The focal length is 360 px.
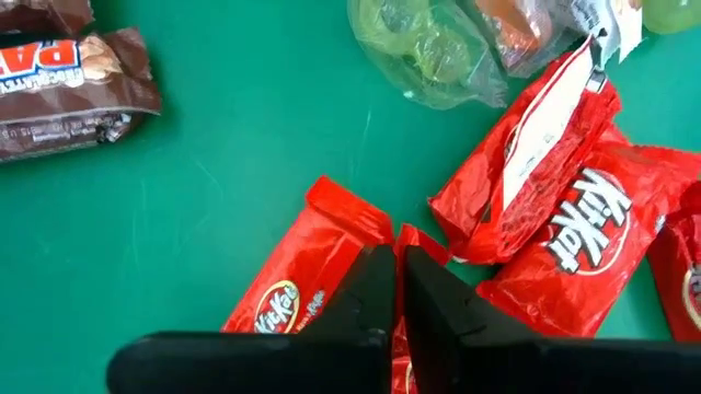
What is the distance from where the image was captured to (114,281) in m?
0.117

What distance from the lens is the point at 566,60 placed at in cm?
12.7

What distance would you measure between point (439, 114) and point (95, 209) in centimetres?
12.7

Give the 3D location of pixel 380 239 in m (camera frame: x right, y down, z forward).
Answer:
(0.009, 0.013, 0.118)

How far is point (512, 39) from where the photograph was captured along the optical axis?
131mm

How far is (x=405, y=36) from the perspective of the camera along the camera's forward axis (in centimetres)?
12.7

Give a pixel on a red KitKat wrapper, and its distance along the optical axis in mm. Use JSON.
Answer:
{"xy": [290, 296], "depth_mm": 111}

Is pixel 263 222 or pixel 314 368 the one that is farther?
pixel 263 222

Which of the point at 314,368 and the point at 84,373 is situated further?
the point at 84,373

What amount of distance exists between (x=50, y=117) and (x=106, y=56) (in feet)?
0.082

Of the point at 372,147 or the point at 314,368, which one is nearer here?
the point at 314,368

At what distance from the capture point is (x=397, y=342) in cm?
9.8

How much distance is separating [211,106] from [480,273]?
0.114 metres

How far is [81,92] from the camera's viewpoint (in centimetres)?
10.7

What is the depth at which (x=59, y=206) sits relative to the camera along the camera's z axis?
0.119 metres

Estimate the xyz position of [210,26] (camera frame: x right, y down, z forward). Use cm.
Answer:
(-5.4, -6.6, 13.4)

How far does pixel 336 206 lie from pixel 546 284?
0.235 ft

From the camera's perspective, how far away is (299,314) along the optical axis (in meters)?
0.110
